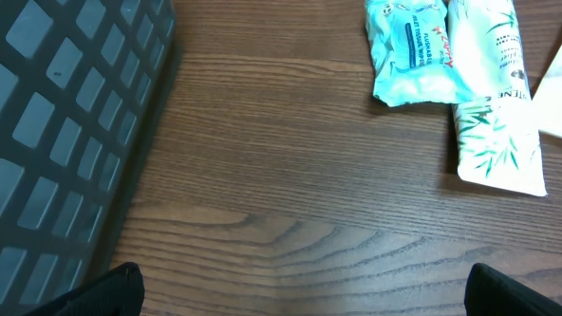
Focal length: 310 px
**In the left-right direction, how far is the long packet at <495, 119> from the fingers?**
right by 143 mm

**depth from camera for the long packet at <495, 119>**
roughly 224 mm

**Seen from my wrist camera, is the long packet at <495, 119> above or below my line, and how far?**
up by 8 mm

